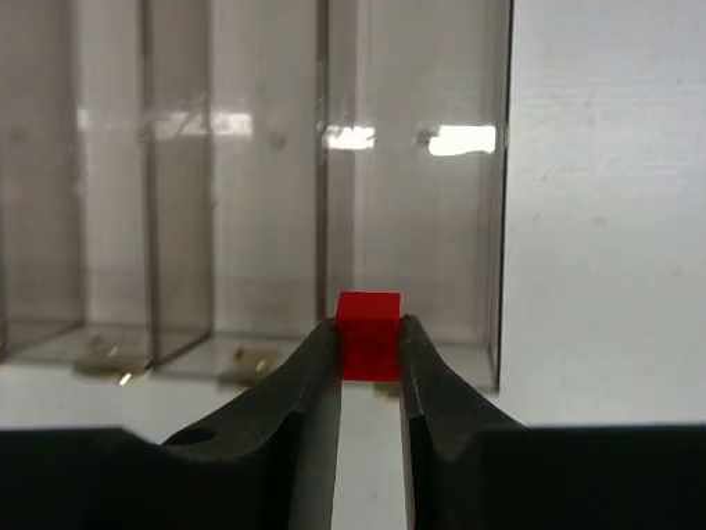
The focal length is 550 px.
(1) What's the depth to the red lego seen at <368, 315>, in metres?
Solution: From the lens, the red lego seen at <368, 315> is about 0.140 m away.
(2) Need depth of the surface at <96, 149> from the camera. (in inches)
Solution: The estimated depth of the surface at <96, 149> from the camera is 12.6 in.
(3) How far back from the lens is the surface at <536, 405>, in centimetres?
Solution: Seen from the camera, the surface at <536, 405> lies at a depth of 28.9 cm.
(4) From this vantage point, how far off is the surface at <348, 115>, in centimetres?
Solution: The camera sees the surface at <348, 115> at a depth of 28.8 cm.
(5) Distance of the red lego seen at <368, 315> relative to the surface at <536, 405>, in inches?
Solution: As the crow flies, the surface at <536, 405> to the red lego seen at <368, 315> is 7.4 in.
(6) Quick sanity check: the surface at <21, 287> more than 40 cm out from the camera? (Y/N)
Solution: N
